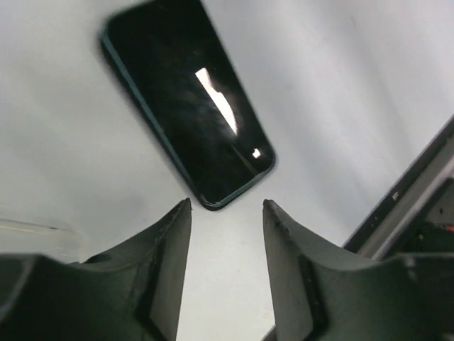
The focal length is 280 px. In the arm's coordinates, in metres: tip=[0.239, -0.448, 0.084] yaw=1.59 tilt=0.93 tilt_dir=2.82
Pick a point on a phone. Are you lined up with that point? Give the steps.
Phone: at (161, 45)
Going straight down, the gripper lands at: (192, 195)
Gap right in the picture: about -0.023 m
Gap up in the picture: about 0.105 m
Picture right, in the arm's axes = (cos(yaw), sin(yaw)) = (cos(1.59), sin(1.59)) = (-0.019, 1.000)
Picture up, in the arm's axes = (-sin(yaw), cos(yaw)) = (-1.000, -0.019)
Move = gap right * picture right + gap up * picture up = -0.023 * (-0.019, 1.000) + 0.105 * (-1.000, -0.019) = (-0.105, -0.025) m
Target = tip + move = (0.239, -0.448) + (-0.105, -0.025) = (0.134, -0.473) m
Distance to move = sqrt((-0.105)^2 + (-0.025)^2) = 0.108 m
Lined up (within 0.02 m)? 0.108 >= 0.02, so no
